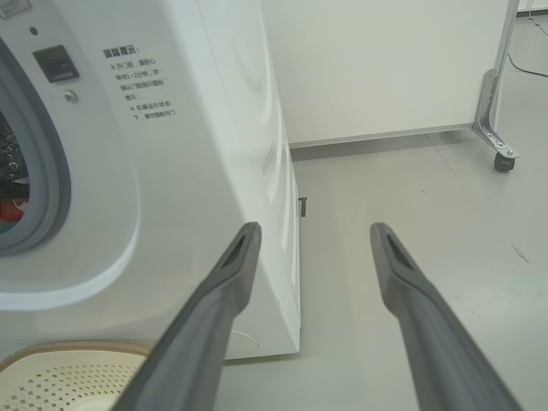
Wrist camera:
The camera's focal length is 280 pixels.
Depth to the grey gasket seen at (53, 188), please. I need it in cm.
24.0

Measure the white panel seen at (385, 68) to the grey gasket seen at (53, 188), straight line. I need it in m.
0.691

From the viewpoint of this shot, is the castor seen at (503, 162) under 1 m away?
Yes

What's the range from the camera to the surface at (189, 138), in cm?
18.9

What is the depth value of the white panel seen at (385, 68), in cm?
65.6

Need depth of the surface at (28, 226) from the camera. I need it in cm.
26.9

